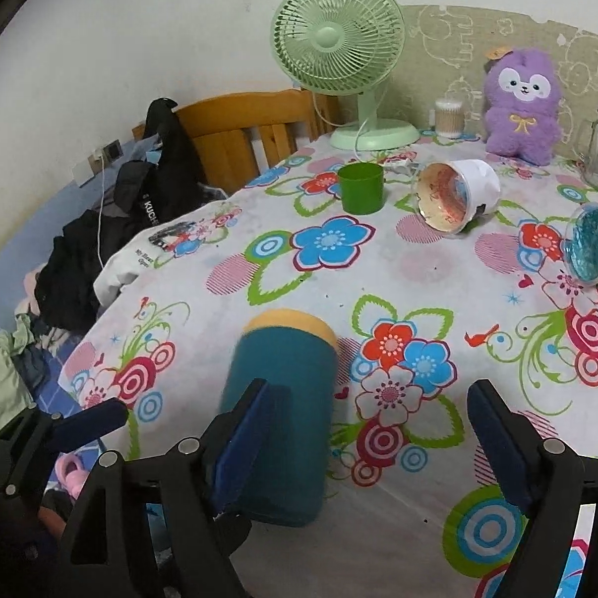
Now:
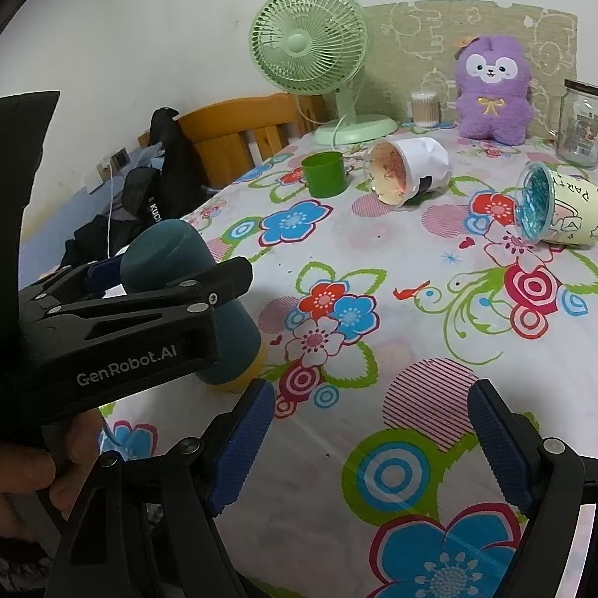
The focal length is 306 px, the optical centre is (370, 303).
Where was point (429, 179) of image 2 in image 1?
[483, 207]
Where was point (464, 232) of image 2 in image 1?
[520, 269]
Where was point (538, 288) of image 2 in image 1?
[593, 332]
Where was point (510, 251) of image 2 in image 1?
[565, 291]
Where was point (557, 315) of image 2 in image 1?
out of view
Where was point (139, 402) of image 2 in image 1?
hidden
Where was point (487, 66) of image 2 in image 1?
[521, 83]
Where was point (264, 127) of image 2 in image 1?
[271, 124]
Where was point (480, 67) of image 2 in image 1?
[513, 83]
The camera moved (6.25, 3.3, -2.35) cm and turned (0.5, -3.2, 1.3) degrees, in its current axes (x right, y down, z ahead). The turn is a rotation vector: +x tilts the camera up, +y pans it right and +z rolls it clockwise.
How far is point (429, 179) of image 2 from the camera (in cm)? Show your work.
Same point in image 1: (483, 207)
Lens distortion: too large to triangulate
Depth by eye ≈ 29.1 cm
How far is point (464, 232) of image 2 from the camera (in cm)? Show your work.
Same point in image 1: (520, 269)
Lens distortion: too large to triangulate
Depth by eye ≈ 27.1 cm
